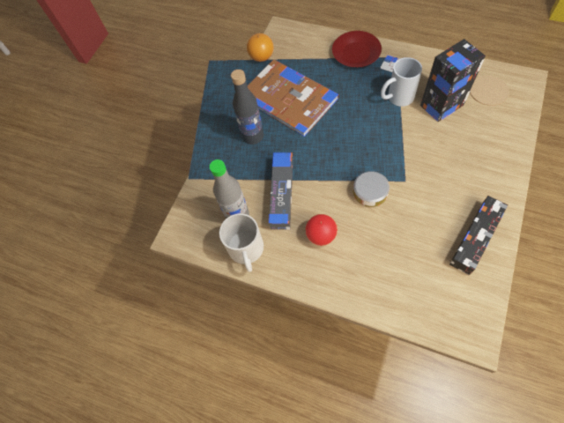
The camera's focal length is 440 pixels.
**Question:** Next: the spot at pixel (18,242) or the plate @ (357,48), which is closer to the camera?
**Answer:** plate @ (357,48)

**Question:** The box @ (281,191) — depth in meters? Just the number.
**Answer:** 1.06

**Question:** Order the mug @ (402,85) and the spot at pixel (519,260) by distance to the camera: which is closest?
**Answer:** mug @ (402,85)

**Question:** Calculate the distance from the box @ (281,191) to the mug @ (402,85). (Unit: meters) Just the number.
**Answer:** 0.42

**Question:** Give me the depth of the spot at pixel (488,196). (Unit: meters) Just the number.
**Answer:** 1.00

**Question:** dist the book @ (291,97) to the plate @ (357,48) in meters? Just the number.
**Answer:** 0.26

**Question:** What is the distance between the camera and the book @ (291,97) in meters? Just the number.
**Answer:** 1.21

